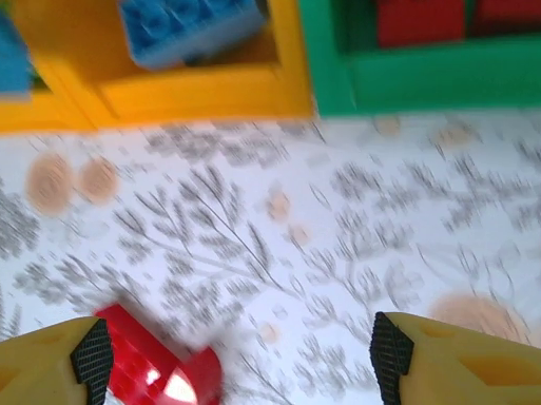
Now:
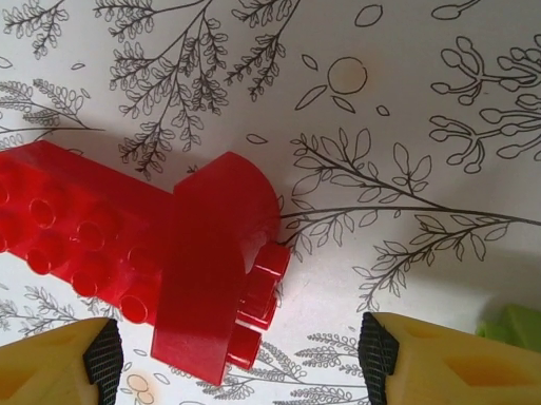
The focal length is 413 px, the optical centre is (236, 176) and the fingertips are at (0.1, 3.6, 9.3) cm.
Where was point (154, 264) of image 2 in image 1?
[155, 391]
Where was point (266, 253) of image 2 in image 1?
[209, 402]
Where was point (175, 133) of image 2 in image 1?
[185, 327]
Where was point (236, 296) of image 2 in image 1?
out of view
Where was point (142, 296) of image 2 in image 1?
out of view
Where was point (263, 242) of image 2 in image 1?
[210, 395]
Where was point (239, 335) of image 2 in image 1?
out of view
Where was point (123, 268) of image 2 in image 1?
[139, 389]
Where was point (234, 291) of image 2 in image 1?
out of view
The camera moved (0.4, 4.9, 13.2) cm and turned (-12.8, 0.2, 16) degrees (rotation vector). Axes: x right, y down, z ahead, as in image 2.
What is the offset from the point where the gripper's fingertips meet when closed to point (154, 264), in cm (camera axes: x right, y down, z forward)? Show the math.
Match in image 1: (155, 391)
Lens distortion: small
With the camera's turn undone = (155, 391) rotated by (12.8, -0.2, -16) degrees = (206, 298)
Disparity in x = 206 - 154 = 52 px
Pixels from centre = 206 - 236 = -30 px
Depth = (focal length × move right - pixels from centre × move ahead) / disparity = (413 × 0.4 - (-30) × 13.2) / 52 = (165.2 - (-396)) / 52 = 561.2 / 52 = 10.8 cm
Right of the camera = (x - centre x) × depth / focal length = (154 - 236) × 10.8 / 413 = -2.1 cm
Down from the camera = (y - centre y) × depth / focal length = (264 - 176) × 10.8 / 413 = 2.3 cm
From the fingertips = (right, down, depth) - fingertips = (-2.1, 2.3, 10.8) - (0.1, 3.6, 9.3) = (-2.2, -1.3, 1.5) cm
Between the fingers? no
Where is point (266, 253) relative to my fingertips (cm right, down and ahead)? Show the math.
Match in image 1: (209, 402)
Lens distortion: small
With the camera's turn undone = (209, 402) rotated by (12.8, -0.2, -16) degrees = (256, 294)
Disparity in y = 294 - 253 = 41 px
Pixels from centre = 294 - 176 = 118 px
Depth = (focal length × move down - pixels from centre × move ahead) / disparity = (413 × 4.9 - 118 × 13.2) / 41 = (2023.7 - 1557.6) / 41 = 466.1 / 41 = 11.4 cm
Right of the camera = (x - centre x) × depth / focal length = (266 - 236) × 11.4 / 413 = 0.8 cm
Down from the camera = (y - centre y) × depth / focal length = (253 - 176) × 11.4 / 413 = 2.1 cm
From the fingertips = (right, down, depth) - fingertips = (0.8, 2.1, 11.4) - (0.1, 3.6, 9.3) = (0.7, -1.5, 2.1) cm
Between the fingers? no
